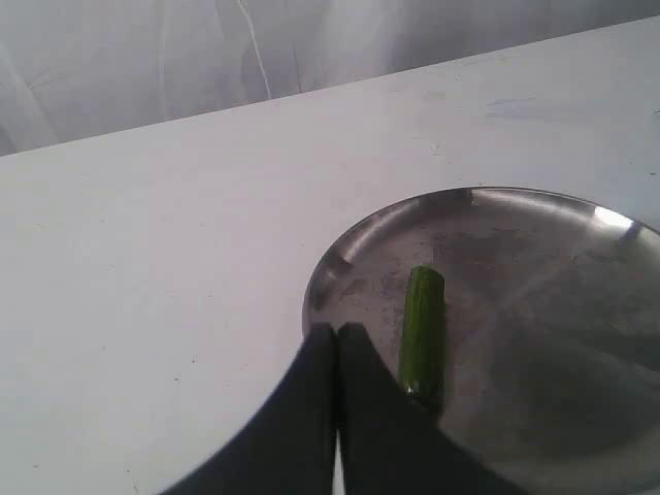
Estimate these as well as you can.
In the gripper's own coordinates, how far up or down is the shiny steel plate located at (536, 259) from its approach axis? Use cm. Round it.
The up/down offset of the shiny steel plate located at (536, 259) from the tool axis, in the end effector's frame, is 7 centimeters down.
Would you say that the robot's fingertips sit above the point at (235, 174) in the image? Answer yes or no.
No.
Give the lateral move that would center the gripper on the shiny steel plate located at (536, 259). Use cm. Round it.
It comes to 14 centimeters to the right.
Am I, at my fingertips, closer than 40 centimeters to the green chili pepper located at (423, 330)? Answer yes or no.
Yes
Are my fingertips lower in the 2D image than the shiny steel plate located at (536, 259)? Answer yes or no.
Yes.
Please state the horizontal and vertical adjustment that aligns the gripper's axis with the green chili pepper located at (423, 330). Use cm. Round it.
It's 5 centimeters to the right and 9 centimeters down.
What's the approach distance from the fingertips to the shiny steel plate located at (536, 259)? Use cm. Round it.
Approx. 22 centimeters.
